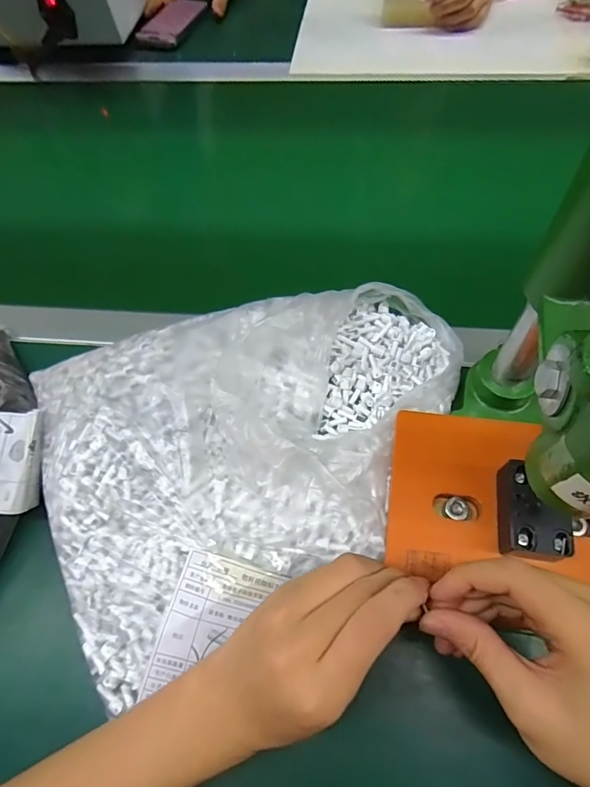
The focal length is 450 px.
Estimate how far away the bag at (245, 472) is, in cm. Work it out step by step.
Endpoints: (47, 514), (461, 368)
Physical size ≈ 33.0 cm
Size in the image = √((461 - 47)² + (514 - 368)²) = 439 px
Depth = focal length × physical size / size in the image = 450 × 33.0 / 439 = 33.8 cm
